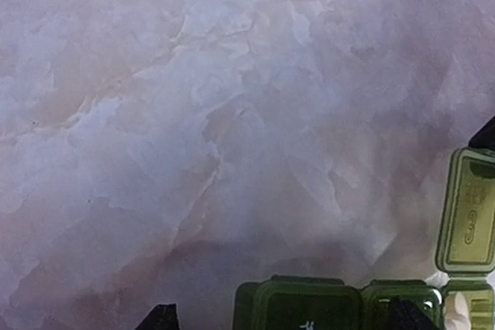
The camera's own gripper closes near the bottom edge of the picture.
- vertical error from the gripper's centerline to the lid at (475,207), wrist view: Up by 0.8cm.
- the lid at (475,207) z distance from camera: 12.2cm.
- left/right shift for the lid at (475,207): Right by 6.4cm.
